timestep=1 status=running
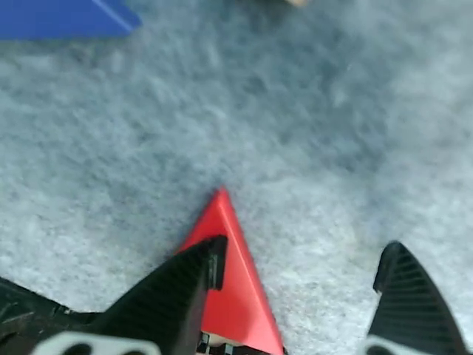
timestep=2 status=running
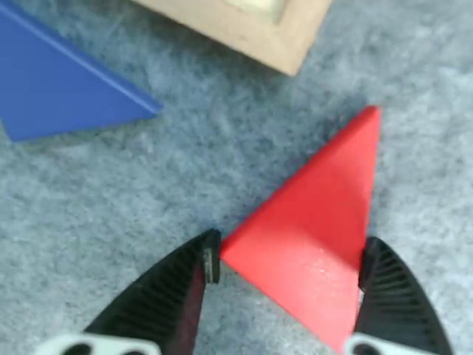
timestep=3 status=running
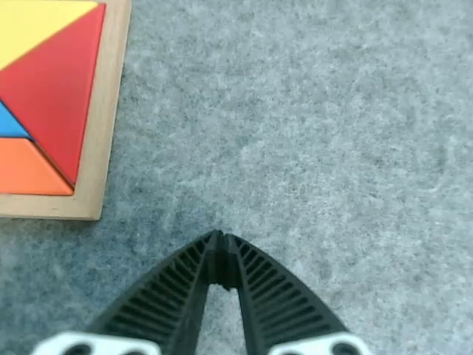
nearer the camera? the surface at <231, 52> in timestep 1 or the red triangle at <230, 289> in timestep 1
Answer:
The surface at <231, 52> in timestep 1.
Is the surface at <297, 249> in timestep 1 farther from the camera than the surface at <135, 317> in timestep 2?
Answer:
Yes.
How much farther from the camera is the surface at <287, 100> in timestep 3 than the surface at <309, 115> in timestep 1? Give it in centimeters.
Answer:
7.3 centimetres.
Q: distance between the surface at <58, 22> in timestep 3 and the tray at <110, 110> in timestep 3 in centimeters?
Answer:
5.4 centimetres.
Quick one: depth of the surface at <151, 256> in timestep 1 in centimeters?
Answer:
13.6 centimetres.
